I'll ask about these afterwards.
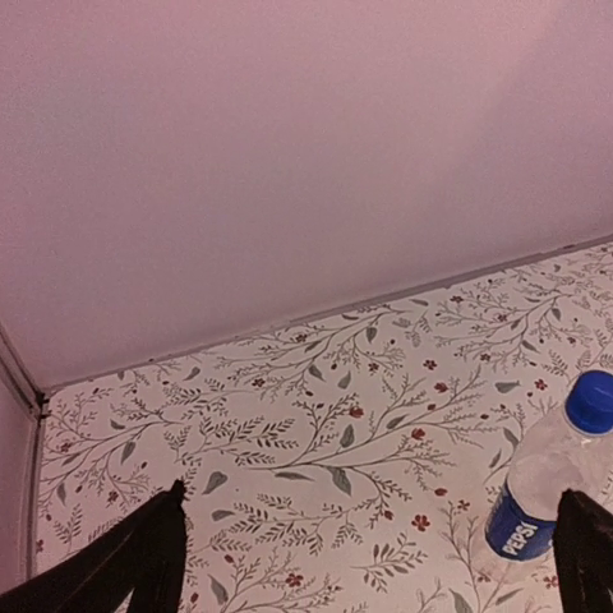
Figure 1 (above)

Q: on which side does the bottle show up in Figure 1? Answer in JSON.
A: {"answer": "right"}
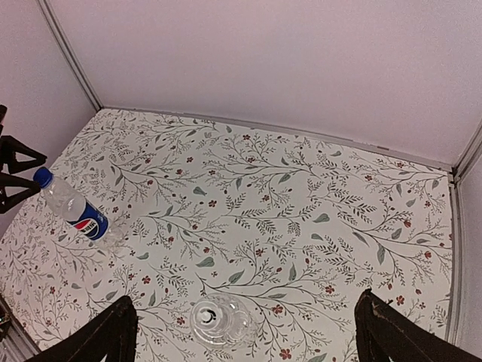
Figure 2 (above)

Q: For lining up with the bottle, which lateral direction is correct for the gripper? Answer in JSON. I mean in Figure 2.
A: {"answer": "left"}
